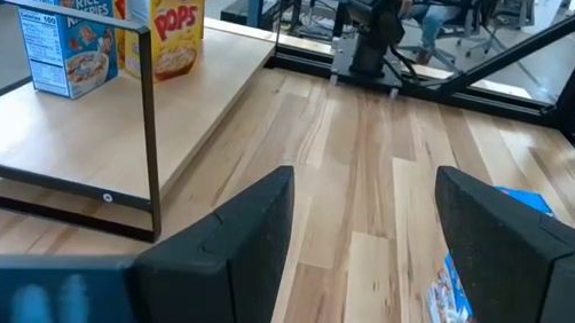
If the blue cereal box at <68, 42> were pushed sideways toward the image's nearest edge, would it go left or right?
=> Left.
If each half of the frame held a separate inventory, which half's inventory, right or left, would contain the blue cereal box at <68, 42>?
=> Left.
